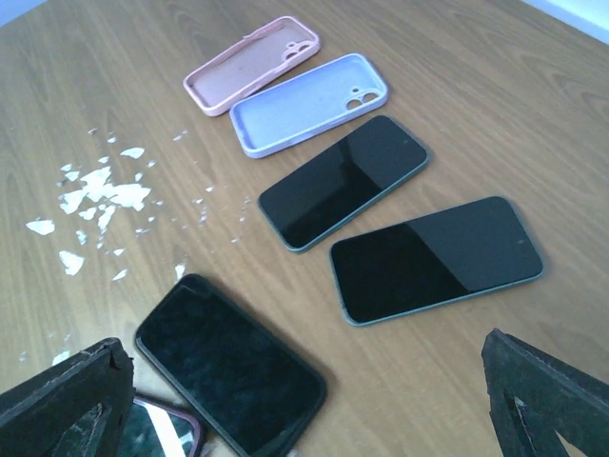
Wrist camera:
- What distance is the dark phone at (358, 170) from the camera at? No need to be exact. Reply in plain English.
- The depth is 33 centimetres.
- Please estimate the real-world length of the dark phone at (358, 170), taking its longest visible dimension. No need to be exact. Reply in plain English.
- Best guess, 14 centimetres.
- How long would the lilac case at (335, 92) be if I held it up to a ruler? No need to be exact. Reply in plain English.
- Approximately 15 centimetres.
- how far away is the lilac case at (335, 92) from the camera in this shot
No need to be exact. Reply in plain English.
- Depth: 38 centimetres.
